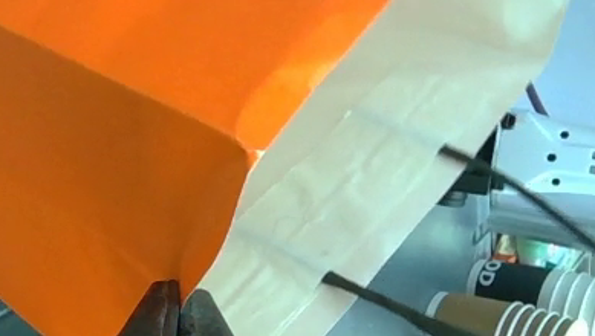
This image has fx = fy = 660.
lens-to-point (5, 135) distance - 14.5 cm
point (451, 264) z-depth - 88.1 cm
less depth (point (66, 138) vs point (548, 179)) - Point (66, 138)
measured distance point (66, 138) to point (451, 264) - 79.7 cm
